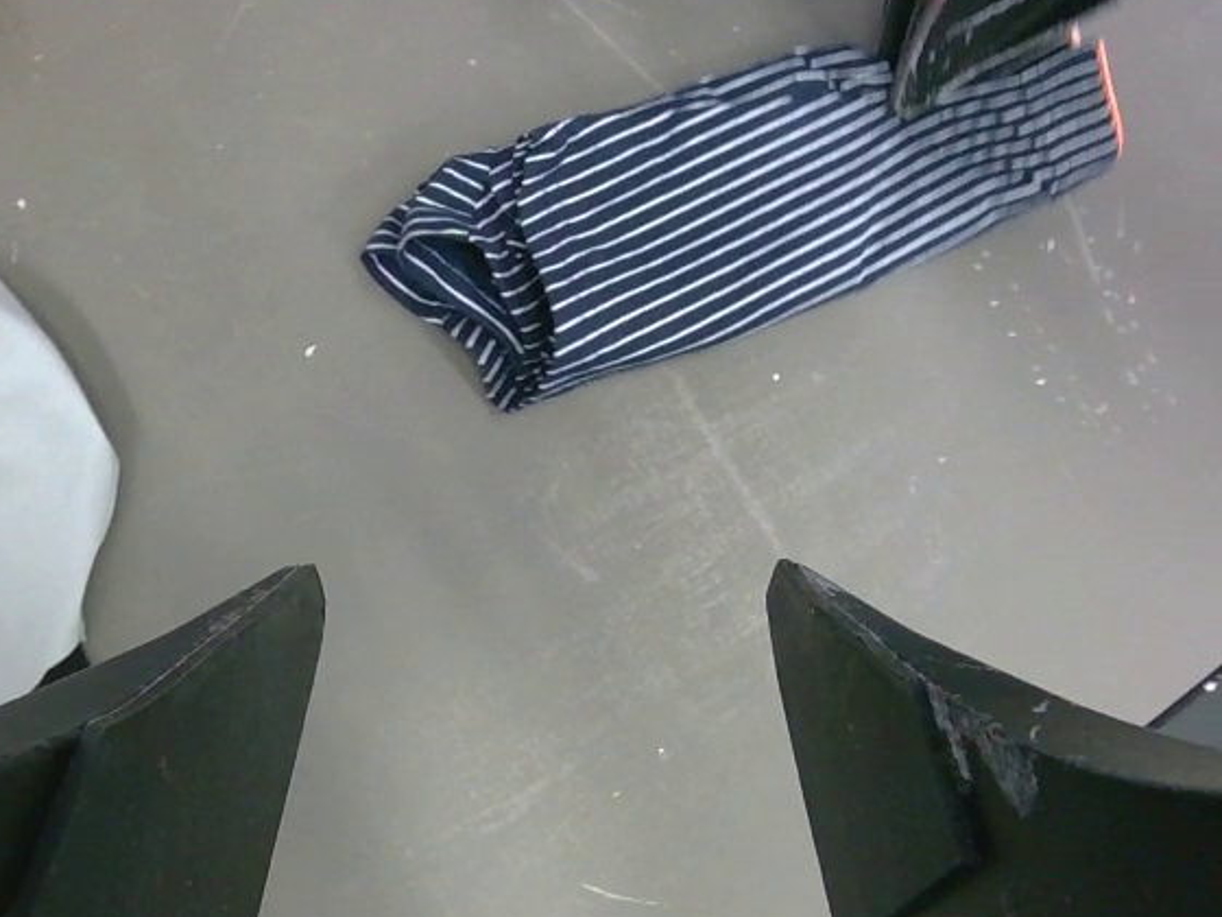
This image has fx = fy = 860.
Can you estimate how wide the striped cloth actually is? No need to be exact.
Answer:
About 9 cm.
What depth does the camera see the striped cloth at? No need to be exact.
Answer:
About 29 cm.
